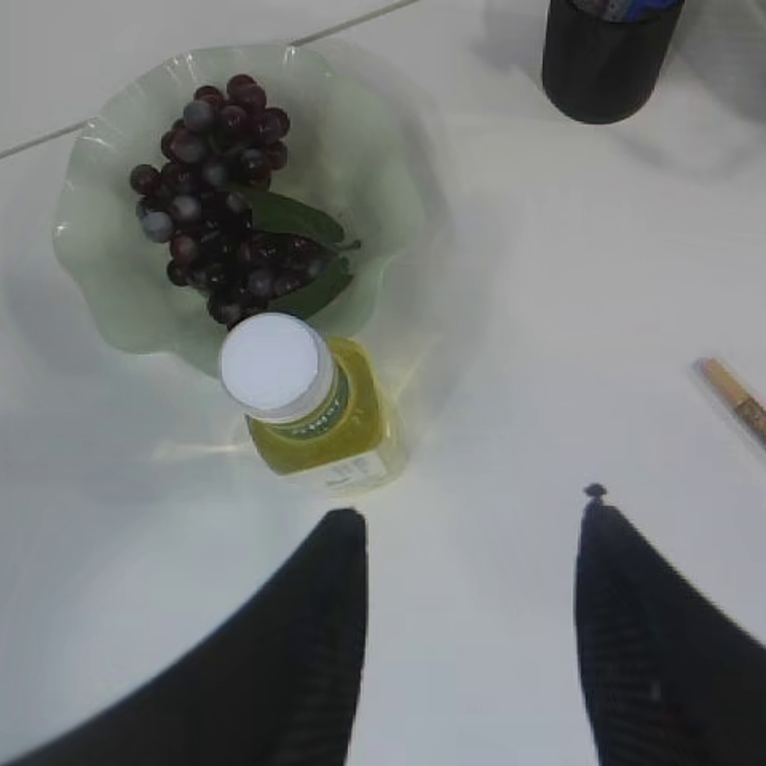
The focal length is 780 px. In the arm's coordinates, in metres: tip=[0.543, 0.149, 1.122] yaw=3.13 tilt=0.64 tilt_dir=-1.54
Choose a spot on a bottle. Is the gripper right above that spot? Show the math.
Bottle: at (323, 423)
Where the gripper would land: (479, 571)
Offset right in the image ≈ -0.065 m
Offset up in the image ≈ 0.058 m
Image right, in the arm's axes = (cos(yaw), sin(yaw)) = (cos(3.13), sin(3.13)) = (-1.000, 0.012)
Image up, in the arm's axes = (-sin(yaw), cos(yaw)) = (-0.012, -1.000)
Move = offset right × image right + offset up × image up = -0.065 × (-1.000, 0.012) + 0.058 × (-0.012, -1.000) = (0.064, -0.059) m
Goal = tip + move = (0.543, 0.149) + (0.064, -0.059) = (0.607, 0.090) m
Length of the move = √(0.064² + (-0.059)²) = 0.087 m
Lined up (within 0.02 m)? 0.087 ≥ 0.02, so no
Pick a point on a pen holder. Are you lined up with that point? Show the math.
Pen holder: at (600, 64)
Where the gripper would land: (479, 571)
Offset right in the image ≈ 0.076 m
Offset up in the image ≈ 0.302 m
Image right, in the arm's axes = (cos(yaw), sin(yaw)) = (cos(3.13), sin(3.13)) = (-1.000, 0.012)
Image up, in the arm's axes = (-sin(yaw), cos(yaw)) = (-0.012, -1.000)
Move = offset right × image right + offset up × image up = 0.076 × (-1.000, 0.012) + 0.302 × (-0.012, -1.000) = (-0.080, -0.301) m
Goal = tip + move = (0.543, 0.149) + (-0.080, -0.301) = (0.463, -0.152) m
Length of the move = √((-0.080)² + (-0.301)²) = 0.311 m
Lined up (within 0.02 m)? 0.311 ≥ 0.02, so no
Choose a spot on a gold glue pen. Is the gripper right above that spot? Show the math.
Gold glue pen: at (749, 410)
Where the gripper would land: (479, 571)
Offset right in the image ≈ 0.164 m
Offset up in the image ≈ 0.095 m
Image right, in the arm's axes = (cos(yaw), sin(yaw)) = (cos(3.13), sin(3.13)) = (-1.000, 0.012)
Image up, in the arm's axes = (-sin(yaw), cos(yaw)) = (-0.012, -1.000)
Move = offset right × image right + offset up × image up = 0.164 × (-1.000, 0.012) + 0.095 × (-0.012, -1.000) = (-0.165, -0.093) m
Goal = tip + move = (0.543, 0.149) + (-0.165, -0.093) = (0.378, 0.056) m
Length of the move = √((-0.165)² + (-0.093)²) = 0.189 m
Lined up (within 0.02 m)? 0.189 ≥ 0.02, so no
